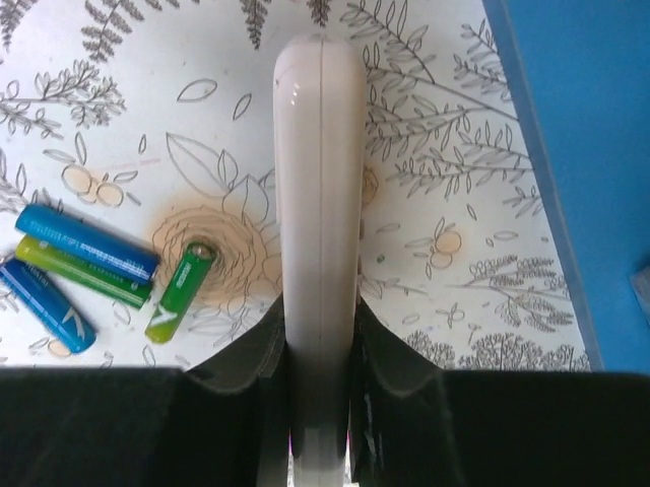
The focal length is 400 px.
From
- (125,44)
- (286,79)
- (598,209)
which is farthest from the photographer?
(598,209)

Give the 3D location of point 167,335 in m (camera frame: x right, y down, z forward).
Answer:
(-0.059, 0.033, 0.149)

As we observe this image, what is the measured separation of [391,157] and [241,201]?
5.2cm

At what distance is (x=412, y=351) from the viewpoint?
89 millimetres

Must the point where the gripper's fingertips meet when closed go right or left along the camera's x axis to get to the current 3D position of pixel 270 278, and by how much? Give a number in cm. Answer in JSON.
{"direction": "left", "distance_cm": 1.9}

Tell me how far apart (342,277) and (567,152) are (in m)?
0.09

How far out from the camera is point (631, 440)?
31 millimetres

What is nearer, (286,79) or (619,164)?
(286,79)

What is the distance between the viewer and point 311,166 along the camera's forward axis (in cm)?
7.5

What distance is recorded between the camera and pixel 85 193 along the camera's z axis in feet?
0.42

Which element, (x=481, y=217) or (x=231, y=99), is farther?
(x=481, y=217)

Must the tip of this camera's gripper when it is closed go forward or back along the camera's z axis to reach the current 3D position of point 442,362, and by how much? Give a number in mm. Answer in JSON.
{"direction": "forward", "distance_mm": 31}

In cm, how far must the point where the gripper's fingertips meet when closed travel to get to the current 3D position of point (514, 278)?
7.8

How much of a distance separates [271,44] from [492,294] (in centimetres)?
12.4

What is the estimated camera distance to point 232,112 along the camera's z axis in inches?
4.73

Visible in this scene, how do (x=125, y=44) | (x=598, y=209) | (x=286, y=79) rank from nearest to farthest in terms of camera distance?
(x=286, y=79) → (x=125, y=44) → (x=598, y=209)

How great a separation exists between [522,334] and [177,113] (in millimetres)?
163

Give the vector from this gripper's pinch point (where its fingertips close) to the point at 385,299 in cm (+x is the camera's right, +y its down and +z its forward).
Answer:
(2.5, 0.2, 1.1)

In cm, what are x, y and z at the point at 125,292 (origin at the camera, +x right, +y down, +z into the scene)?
(-7.0, 1.6, 13.9)

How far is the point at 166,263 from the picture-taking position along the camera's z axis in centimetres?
14.4

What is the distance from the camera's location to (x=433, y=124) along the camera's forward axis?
0.13 m

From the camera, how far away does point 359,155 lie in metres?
0.08

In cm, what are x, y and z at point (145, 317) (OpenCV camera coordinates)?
(-7.1, 2.7, 15.6)

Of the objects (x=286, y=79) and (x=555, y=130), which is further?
(x=555, y=130)

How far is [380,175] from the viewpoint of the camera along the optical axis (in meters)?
0.13

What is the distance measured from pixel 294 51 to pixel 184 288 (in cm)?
9.6

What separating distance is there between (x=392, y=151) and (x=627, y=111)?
6.9 cm
